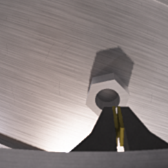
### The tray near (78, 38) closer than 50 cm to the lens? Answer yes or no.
Yes.

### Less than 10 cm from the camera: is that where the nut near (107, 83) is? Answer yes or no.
No.

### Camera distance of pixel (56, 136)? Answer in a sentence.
Pixel (56, 136) sits 25.3 cm from the camera.

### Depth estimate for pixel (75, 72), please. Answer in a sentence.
Pixel (75, 72) sits 22.1 cm from the camera.

